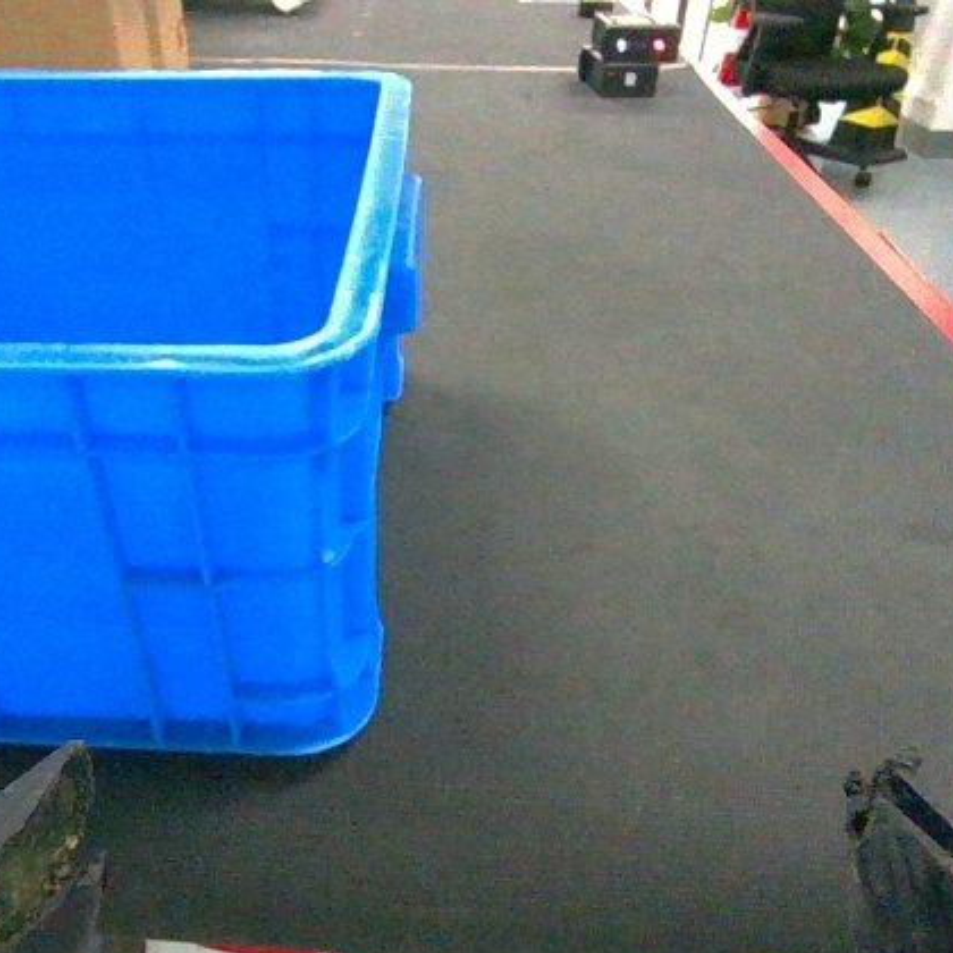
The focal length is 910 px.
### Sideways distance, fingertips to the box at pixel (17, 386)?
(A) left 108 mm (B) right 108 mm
A

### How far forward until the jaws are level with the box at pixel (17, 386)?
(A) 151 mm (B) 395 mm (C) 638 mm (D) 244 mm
A

